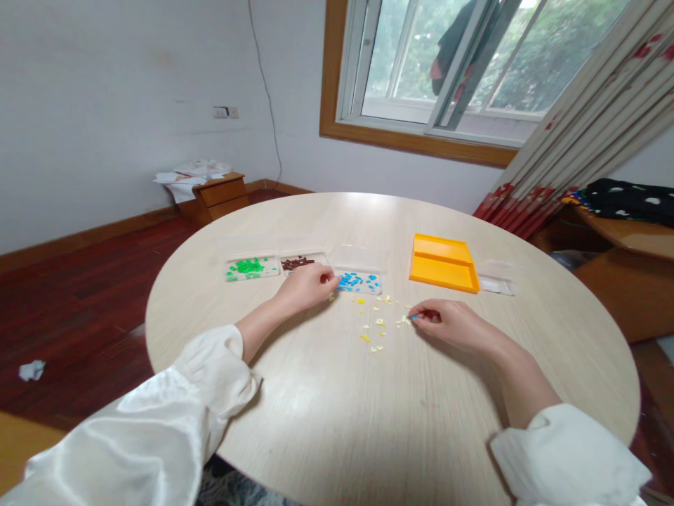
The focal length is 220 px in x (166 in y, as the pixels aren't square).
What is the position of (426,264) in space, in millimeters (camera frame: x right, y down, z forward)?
(187, 32, 469)

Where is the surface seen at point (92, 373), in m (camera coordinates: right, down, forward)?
(-0.981, 0.645, 0.892)

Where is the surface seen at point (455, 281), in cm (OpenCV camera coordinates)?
(22.9, 7.4, 43.5)

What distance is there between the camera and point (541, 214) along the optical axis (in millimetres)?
1496

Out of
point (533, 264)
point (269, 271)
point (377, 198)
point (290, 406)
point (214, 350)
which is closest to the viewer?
point (214, 350)

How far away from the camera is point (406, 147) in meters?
1.617

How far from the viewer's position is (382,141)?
1652 millimetres

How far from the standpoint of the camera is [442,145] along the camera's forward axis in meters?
1.544

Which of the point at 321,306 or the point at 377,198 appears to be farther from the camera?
the point at 377,198

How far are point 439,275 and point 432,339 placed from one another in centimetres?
17.1

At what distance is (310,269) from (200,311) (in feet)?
0.630

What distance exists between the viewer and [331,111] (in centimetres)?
169.2

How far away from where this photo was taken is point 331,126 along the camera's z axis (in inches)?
68.19

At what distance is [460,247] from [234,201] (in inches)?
66.29

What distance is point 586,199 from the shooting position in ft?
3.686

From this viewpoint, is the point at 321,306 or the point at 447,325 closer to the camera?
the point at 447,325

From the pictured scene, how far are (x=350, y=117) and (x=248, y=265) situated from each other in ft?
6.018

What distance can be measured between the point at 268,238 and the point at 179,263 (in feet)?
0.575

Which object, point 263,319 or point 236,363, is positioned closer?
point 236,363

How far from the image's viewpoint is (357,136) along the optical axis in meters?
1.710

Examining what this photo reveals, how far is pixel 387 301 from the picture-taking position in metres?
0.380

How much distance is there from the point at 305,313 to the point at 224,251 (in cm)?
23.8

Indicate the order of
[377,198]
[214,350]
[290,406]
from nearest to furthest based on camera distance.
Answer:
[214,350], [290,406], [377,198]
